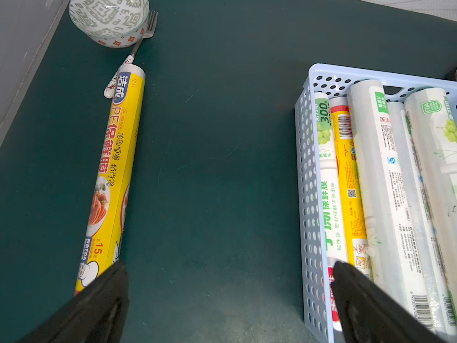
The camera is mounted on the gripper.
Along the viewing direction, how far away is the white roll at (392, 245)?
24.1 cm

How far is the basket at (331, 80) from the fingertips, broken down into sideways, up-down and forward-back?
14.9 cm right / 3.8 cm up / 27.1 cm forward

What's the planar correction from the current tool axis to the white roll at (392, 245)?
18.1 cm right / 10.7 cm down

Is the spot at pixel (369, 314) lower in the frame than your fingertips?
yes

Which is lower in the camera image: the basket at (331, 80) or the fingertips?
the fingertips

